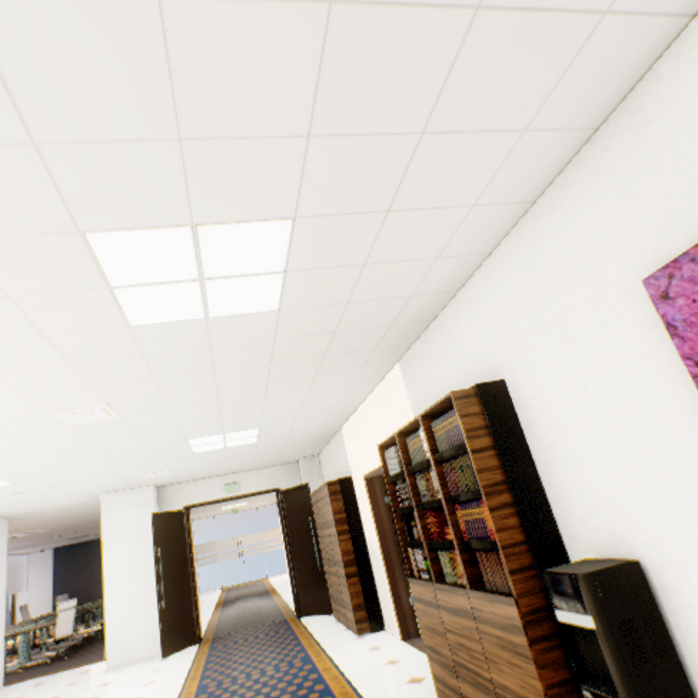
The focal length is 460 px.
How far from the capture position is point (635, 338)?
87.0 inches

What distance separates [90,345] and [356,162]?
219 cm

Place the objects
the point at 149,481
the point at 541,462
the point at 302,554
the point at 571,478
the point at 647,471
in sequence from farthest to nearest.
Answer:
the point at 302,554 > the point at 149,481 > the point at 541,462 > the point at 571,478 > the point at 647,471

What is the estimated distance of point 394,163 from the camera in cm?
212

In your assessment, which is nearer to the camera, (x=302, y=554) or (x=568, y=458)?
(x=568, y=458)

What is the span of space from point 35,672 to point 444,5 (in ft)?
40.9

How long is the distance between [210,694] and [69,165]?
234 inches

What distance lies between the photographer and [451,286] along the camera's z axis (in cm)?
350

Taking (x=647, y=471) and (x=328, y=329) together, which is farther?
(x=328, y=329)

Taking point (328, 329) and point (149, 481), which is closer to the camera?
point (328, 329)

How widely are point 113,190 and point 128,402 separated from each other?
286cm

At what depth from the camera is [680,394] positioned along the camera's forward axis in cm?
204

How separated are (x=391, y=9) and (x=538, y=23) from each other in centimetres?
56

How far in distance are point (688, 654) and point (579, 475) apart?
86 cm

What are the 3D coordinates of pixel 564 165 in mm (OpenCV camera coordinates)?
(1093, -943, 2453)

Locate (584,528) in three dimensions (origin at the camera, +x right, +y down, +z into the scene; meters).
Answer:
(1.31, 1.01, 2.66)

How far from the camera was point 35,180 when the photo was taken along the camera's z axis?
1704 mm

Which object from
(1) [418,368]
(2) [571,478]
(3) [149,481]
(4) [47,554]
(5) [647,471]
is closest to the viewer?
(5) [647,471]

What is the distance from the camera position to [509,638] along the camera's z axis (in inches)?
108

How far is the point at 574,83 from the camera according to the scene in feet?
6.43

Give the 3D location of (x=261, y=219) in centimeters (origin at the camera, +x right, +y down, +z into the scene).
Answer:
(-44, -64, 225)

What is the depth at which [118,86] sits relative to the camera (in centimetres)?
146

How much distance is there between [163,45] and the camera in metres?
1.38
